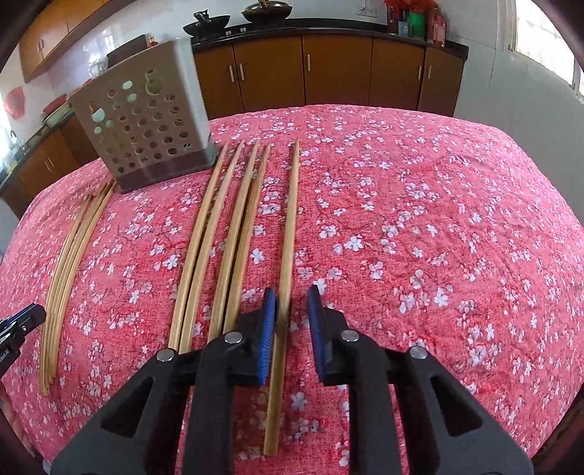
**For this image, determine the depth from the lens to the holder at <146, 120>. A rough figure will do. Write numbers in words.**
sixteen centimetres

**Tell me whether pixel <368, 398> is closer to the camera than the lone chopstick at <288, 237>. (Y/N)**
Y

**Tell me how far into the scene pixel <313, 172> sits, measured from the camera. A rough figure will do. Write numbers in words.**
twenty centimetres

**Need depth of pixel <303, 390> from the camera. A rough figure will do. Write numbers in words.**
ten centimetres

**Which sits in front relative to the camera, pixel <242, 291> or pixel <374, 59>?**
pixel <242, 291>

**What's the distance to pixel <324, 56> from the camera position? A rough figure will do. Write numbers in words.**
ninety-seven centimetres

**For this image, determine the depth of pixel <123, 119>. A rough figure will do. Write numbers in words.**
fifteen centimetres

